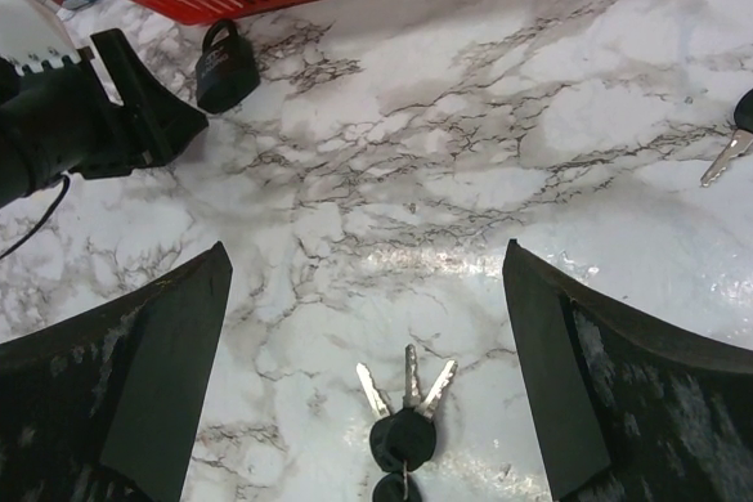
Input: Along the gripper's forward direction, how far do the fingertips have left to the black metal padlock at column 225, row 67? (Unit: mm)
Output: 267
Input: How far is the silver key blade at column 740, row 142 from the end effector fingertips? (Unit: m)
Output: 0.205
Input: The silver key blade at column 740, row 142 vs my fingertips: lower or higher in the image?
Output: higher
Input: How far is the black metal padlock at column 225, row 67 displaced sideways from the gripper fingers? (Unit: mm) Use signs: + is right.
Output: -123
